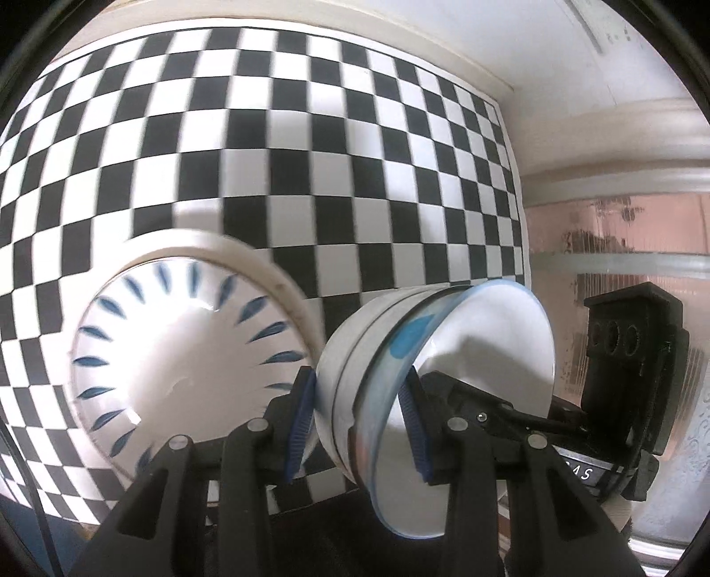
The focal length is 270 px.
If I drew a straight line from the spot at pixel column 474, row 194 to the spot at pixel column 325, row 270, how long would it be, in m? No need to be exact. Roughly 0.23 meters.
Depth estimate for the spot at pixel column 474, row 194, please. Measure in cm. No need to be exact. Roughly 30 centimeters.
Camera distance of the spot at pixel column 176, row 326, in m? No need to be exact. Roughly 0.16 meters.
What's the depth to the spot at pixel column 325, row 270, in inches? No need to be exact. Roughly 8 inches.
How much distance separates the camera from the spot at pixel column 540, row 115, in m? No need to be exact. Roughly 0.32 meters.
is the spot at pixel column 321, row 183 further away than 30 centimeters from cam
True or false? False.
